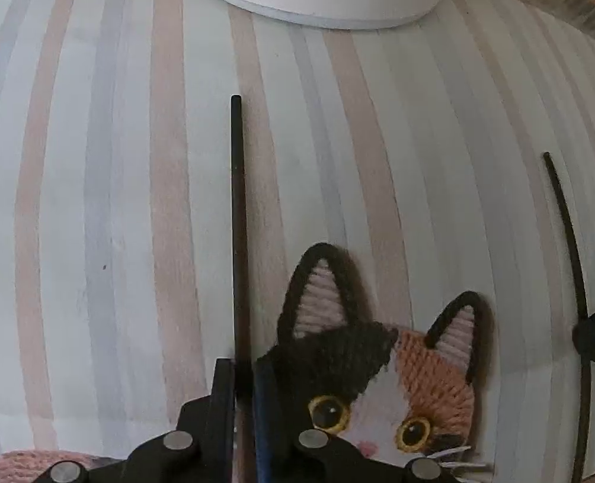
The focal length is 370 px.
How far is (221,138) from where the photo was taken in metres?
0.138

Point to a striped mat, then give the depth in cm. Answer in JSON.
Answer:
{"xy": [60, 168], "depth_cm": 12.7}

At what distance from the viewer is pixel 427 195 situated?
0.480 ft

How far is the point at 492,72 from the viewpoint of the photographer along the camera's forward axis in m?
0.170

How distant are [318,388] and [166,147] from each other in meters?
0.110

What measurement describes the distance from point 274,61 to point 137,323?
0.124 metres

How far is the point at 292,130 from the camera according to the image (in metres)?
0.143

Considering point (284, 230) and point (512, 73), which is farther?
point (512, 73)

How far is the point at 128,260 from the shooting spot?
124mm

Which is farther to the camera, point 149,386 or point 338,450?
point 149,386

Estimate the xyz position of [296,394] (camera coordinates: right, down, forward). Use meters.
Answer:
(0.001, 0.055, 0.124)

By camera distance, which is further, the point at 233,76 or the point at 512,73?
the point at 512,73

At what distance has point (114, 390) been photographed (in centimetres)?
11.4

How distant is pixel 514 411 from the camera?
13.5 cm

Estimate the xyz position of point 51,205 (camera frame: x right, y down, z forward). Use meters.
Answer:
(-0.099, -0.017, 0.124)

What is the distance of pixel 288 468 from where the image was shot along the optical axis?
0.068 metres

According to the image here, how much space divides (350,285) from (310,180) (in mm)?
43

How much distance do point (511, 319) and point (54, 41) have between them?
10.35 inches
